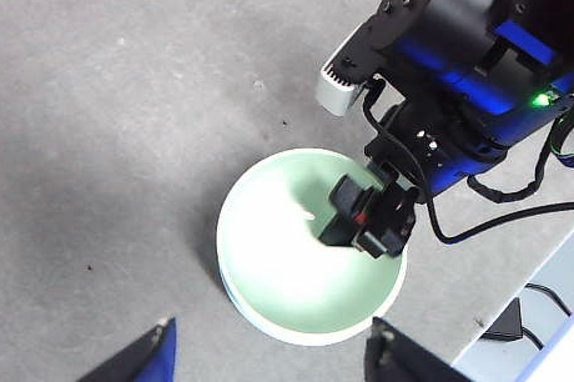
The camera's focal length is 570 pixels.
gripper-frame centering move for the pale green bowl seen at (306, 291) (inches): right by 1.0, then down by 5.2
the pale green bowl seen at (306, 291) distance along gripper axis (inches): 10.9
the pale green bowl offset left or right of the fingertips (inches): right by 1.0
